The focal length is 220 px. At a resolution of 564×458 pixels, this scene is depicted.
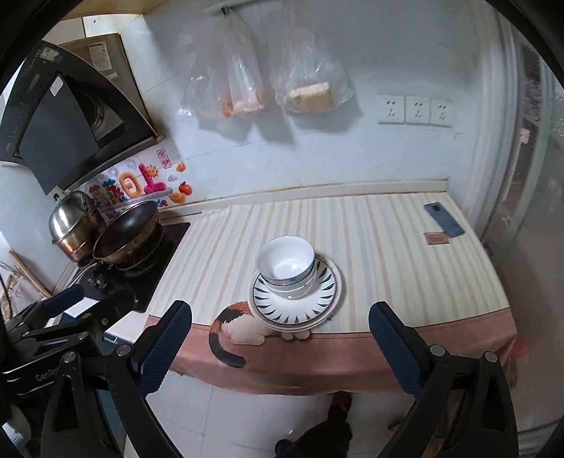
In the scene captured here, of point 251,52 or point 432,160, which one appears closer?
point 251,52

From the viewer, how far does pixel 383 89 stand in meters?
0.485

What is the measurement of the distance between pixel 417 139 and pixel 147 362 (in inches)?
30.67

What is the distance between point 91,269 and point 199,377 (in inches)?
28.81

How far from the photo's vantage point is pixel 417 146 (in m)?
0.583

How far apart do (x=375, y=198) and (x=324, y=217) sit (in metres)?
0.199

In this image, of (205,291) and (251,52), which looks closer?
(251,52)

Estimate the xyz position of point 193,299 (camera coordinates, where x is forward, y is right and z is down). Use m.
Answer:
(0.539, -0.237, 0.187)

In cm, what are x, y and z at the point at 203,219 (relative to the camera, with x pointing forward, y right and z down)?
(82.1, -30.5, -4.0)

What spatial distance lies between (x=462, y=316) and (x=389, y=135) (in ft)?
1.774

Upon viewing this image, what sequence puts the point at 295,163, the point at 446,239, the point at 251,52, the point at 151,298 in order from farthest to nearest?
1. the point at 295,163
2. the point at 151,298
3. the point at 446,239
4. the point at 251,52

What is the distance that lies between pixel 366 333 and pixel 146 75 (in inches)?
37.19

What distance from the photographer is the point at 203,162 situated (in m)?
0.719

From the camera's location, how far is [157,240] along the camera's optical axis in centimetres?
67.5

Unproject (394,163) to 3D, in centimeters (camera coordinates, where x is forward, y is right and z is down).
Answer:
(64.2, 37.0, -22.0)

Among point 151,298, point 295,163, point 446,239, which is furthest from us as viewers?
point 295,163

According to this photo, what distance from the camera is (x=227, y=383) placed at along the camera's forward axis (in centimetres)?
47.4

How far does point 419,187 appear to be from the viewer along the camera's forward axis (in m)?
0.669

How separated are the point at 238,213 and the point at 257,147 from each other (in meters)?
0.250

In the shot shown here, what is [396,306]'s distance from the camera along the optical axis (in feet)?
1.357

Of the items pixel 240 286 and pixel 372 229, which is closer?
pixel 240 286

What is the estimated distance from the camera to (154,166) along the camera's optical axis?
73.8cm

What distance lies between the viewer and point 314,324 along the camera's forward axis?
394 millimetres
